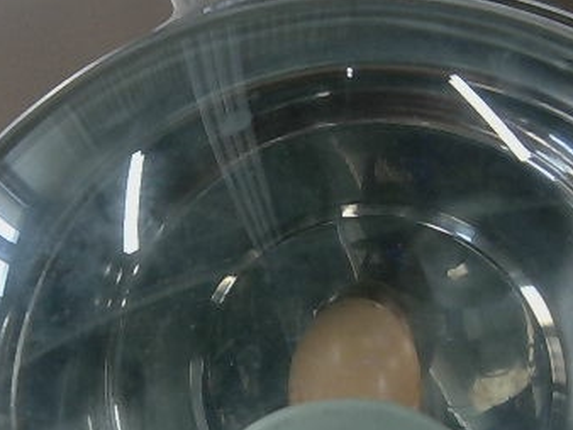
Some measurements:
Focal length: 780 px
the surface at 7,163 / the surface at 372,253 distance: 128 mm.
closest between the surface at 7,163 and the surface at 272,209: The surface at 7,163.
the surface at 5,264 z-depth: 209 mm.
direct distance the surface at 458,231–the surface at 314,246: 50 mm.
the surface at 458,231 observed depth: 267 mm.
